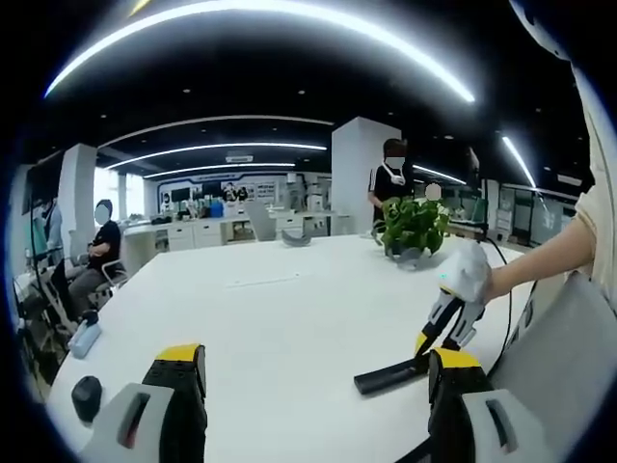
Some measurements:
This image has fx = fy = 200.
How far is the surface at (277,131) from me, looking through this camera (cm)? Roughly 364.4 centimetres.
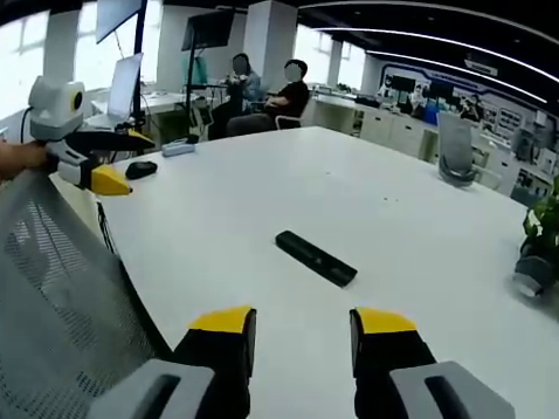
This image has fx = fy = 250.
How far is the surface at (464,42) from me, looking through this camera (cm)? Roughly 262.8 centimetres.
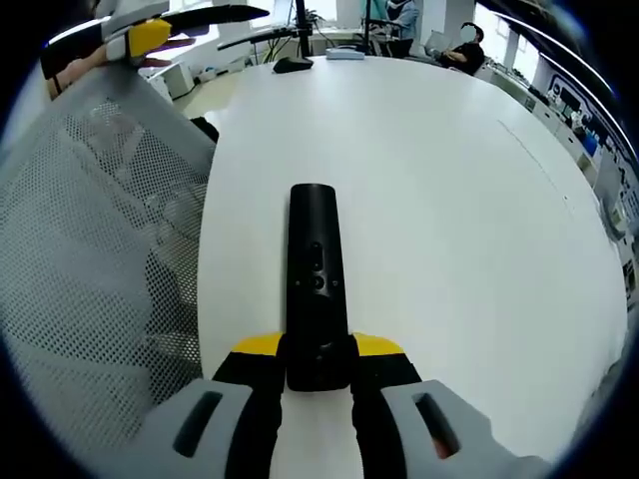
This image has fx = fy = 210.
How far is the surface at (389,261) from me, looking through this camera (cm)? Roughly 15.2 centimetres.
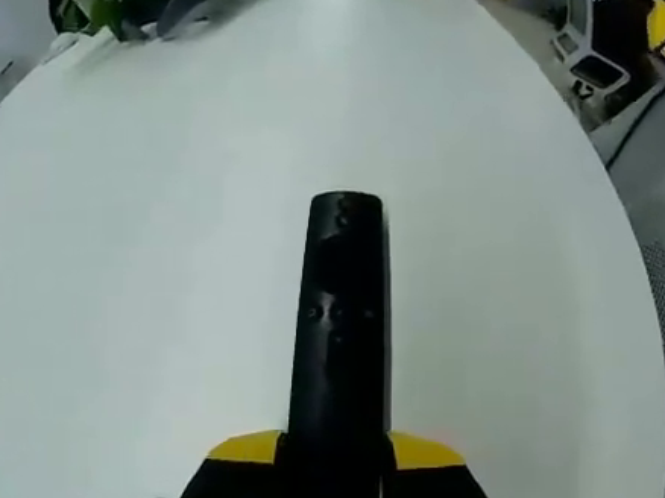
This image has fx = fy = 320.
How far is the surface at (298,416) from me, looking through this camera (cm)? Roughly 11.1 centimetres.
